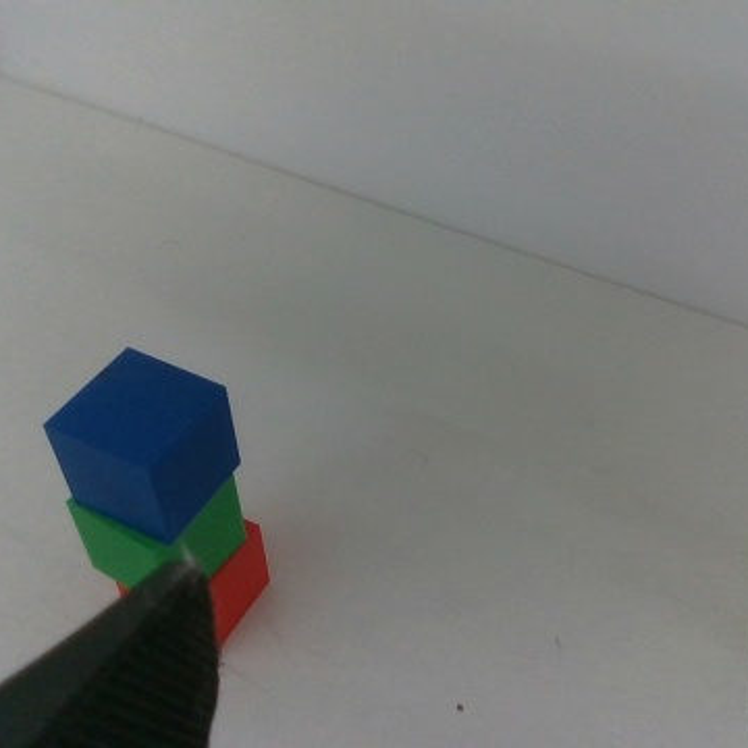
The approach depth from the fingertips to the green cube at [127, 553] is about 0.264 meters.
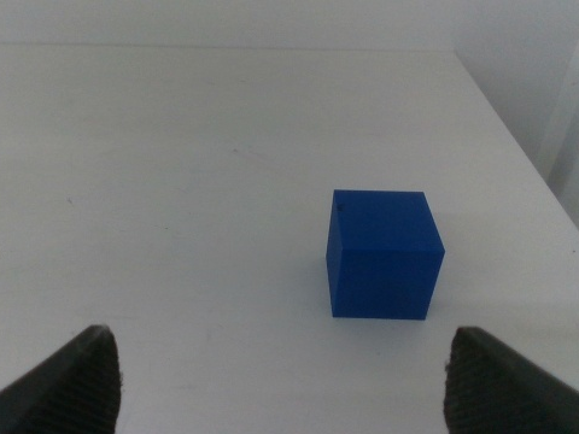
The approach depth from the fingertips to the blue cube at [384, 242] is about 0.153 meters.
